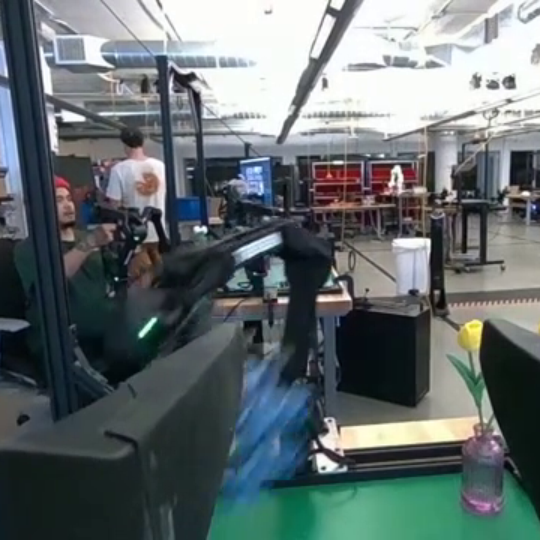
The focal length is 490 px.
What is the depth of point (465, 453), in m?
0.751
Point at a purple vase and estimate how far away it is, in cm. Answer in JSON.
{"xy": [485, 450], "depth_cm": 73.1}
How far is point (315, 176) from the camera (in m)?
5.282
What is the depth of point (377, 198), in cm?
532.1
